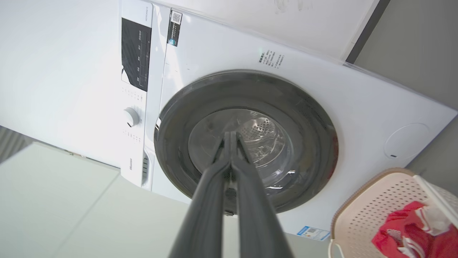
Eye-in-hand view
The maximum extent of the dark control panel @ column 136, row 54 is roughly 151 millimetres.
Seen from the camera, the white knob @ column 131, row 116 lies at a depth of 496 millimetres.
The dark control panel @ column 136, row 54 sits 420 millimetres from the camera.
